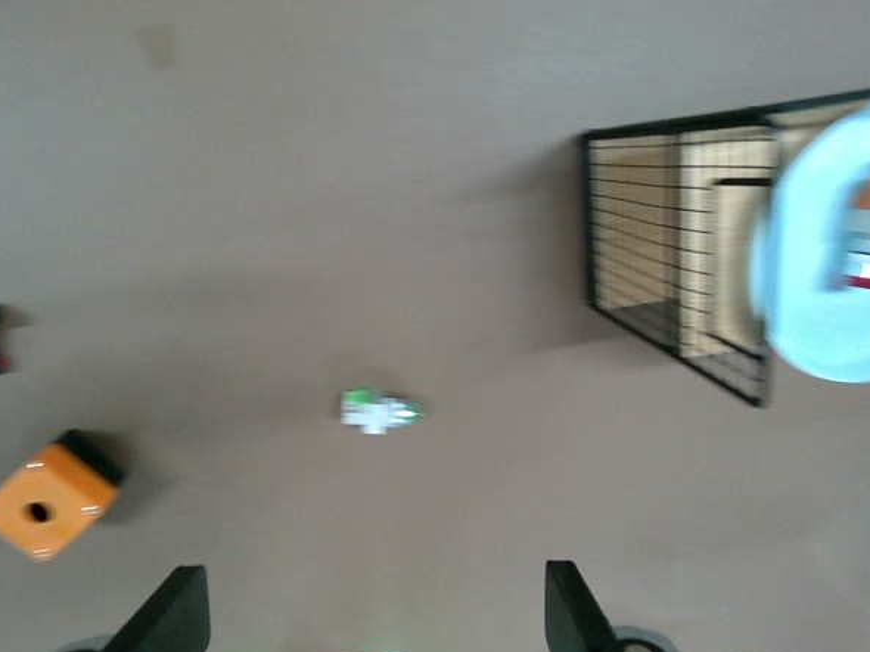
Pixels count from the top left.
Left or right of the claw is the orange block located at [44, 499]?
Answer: left
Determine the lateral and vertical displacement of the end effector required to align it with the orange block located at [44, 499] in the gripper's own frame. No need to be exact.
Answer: left by 30 centimeters, down by 8 centimeters
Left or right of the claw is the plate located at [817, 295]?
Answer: right
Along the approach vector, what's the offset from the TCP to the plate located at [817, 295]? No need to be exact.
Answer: 24 centimeters
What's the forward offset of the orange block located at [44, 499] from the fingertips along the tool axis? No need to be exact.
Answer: 31 centimeters
